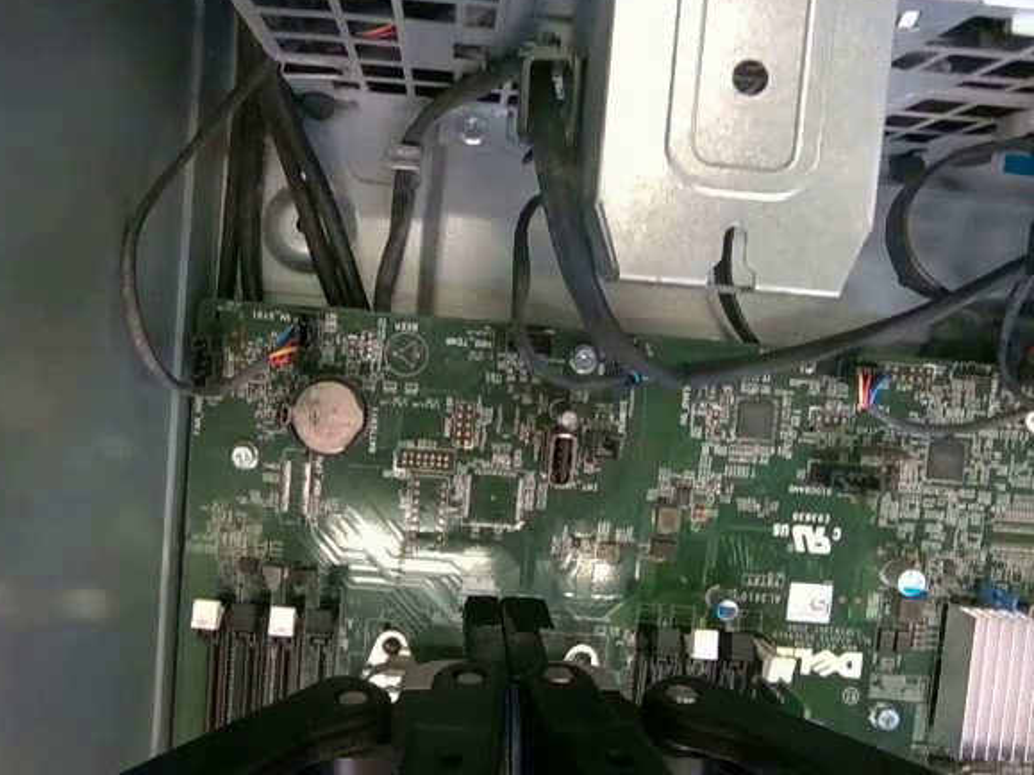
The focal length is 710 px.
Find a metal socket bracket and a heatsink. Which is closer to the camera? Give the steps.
Metal socket bracket: at (734, 109), depth ~ 12.0 cm
Heatsink: at (984, 704), depth ~ 20.4 cm
Depths: 12.0 < 20.4
Closer: metal socket bracket
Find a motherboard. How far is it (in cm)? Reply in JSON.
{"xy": [742, 534], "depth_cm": 21.0}
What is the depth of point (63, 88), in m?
0.131
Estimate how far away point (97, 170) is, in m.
0.146
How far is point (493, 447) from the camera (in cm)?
20.8
